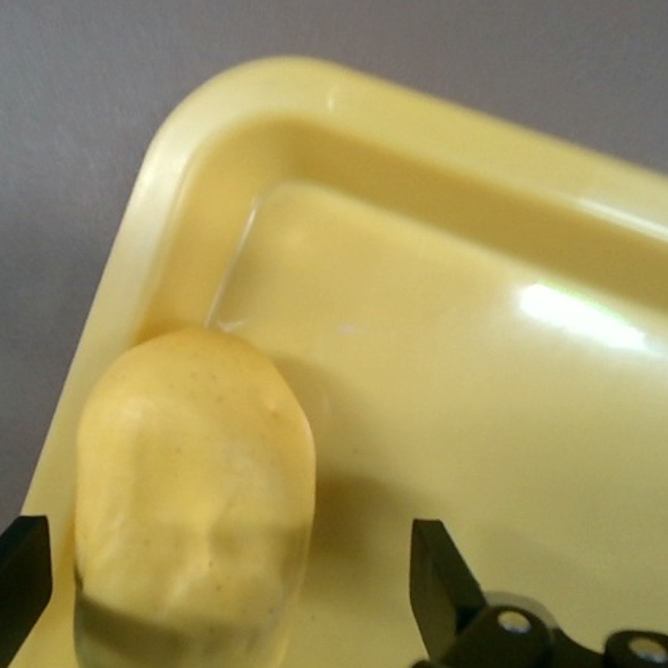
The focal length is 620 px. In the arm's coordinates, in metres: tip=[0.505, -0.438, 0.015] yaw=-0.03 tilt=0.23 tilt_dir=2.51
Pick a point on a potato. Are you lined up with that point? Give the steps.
Potato: at (193, 447)
Going straight down, the gripper lands at: (232, 558)
Offset right in the image ≈ -0.003 m
Offset up in the image ≈ 0.033 m
Image right, in the arm's axes = (cos(yaw), sin(yaw)) = (cos(-0.03), sin(-0.03)) = (1.000, -0.030)
Image up, in the arm's axes = (-sin(yaw), cos(yaw)) = (0.030, 1.000)
Move = offset right × image right + offset up × image up = -0.003 × (1.000, -0.030) + 0.033 × (0.030, 1.000) = (-0.002, 0.033) m
New position = tip + move = (0.505, -0.438) + (-0.002, 0.033) = (0.503, -0.405) m
Distance to move = √((-0.002)² + 0.033²) = 0.033 m
Lined up (within 0.02 m)? 0.033 ≥ 0.02, so no
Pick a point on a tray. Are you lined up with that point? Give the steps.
Tray: at (513, 323)
Going straight down, the gripper lands at: (232, 558)
Offset right in the image ≈ 0.078 m
Offset up in the image ≈ 0.061 m
Image right, in the arm's axes = (cos(yaw), sin(yaw)) = (cos(-0.03), sin(-0.03)) = (1.000, -0.030)
Image up, in the arm's axes = (-sin(yaw), cos(yaw)) = (0.030, 1.000)
Move = offset right × image right + offset up × image up = 0.078 × (1.000, -0.030) + 0.061 × (0.030, 1.000) = (0.080, 0.059) m
New position = tip + move = (0.505, -0.438) + (0.080, 0.059) = (0.585, -0.379) m
Distance to move = √(0.080² + 0.059²) = 0.099 m
Lined up (within 0.02 m)? 0.099 ≥ 0.02, so no
